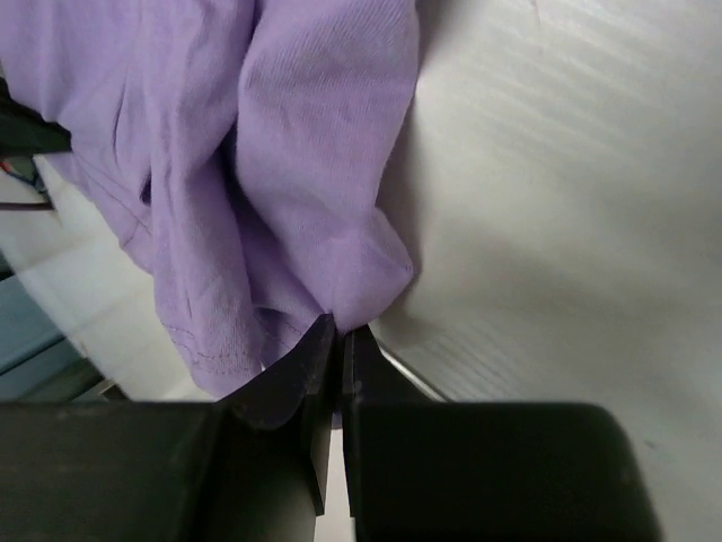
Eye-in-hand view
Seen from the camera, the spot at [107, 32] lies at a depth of 16.9 centimetres.
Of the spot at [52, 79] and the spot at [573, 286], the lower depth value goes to the spot at [573, 286].
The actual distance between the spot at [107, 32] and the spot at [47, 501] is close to 19.3 centimetres.
